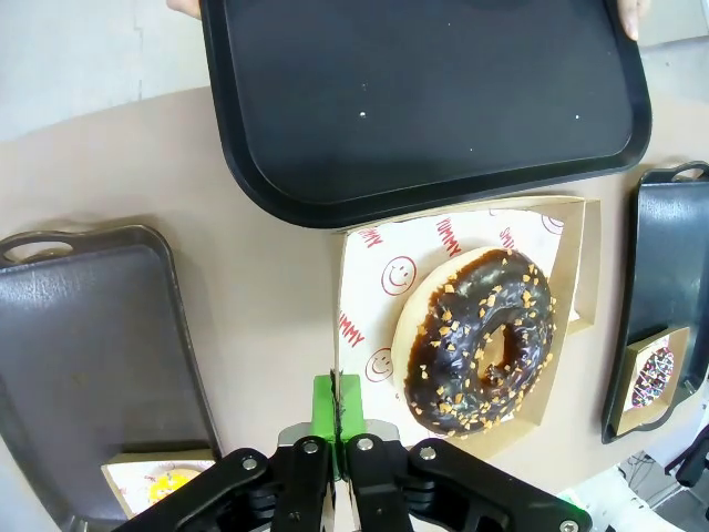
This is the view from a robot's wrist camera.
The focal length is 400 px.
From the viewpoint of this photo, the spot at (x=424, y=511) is 95 mm away.
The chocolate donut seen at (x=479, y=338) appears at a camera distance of 154 mm.
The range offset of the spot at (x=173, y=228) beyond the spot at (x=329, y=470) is 224 mm.
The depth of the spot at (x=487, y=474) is 87 mm.
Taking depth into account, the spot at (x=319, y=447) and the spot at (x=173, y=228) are 274 mm apart.
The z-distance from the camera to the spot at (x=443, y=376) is 153 mm.
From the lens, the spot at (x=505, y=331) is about 167 mm away.
